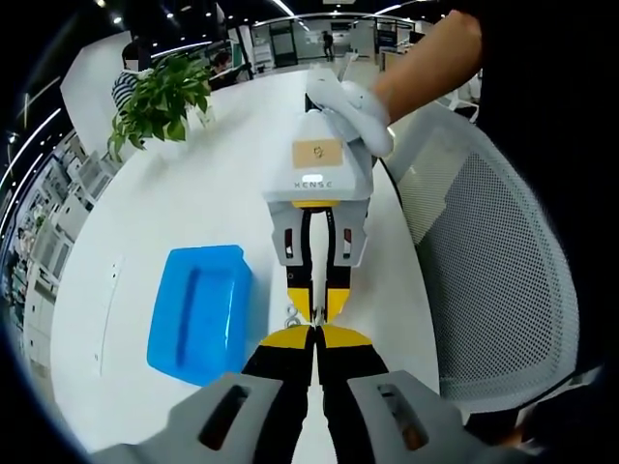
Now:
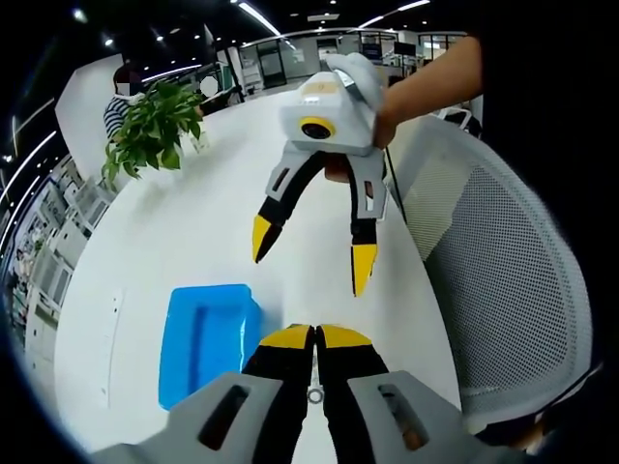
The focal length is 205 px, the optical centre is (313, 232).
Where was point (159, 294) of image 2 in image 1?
[155, 258]
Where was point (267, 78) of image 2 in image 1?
[278, 57]
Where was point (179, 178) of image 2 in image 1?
[184, 150]
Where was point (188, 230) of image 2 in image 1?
[189, 198]
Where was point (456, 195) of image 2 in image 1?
[452, 180]
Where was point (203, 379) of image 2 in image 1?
[192, 340]
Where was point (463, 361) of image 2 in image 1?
[447, 345]
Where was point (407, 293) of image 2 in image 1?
[395, 269]
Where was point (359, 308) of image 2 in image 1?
hidden
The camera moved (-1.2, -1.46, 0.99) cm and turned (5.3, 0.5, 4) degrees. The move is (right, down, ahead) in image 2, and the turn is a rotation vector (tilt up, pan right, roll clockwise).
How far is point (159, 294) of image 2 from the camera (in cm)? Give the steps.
In image 1: (155, 258)
Lens distortion: too large to triangulate
Depth ~ 27.8 cm
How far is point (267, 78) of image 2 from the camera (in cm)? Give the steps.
In image 1: (278, 57)
Lens distortion: too large to triangulate
Depth ~ 452.7 cm
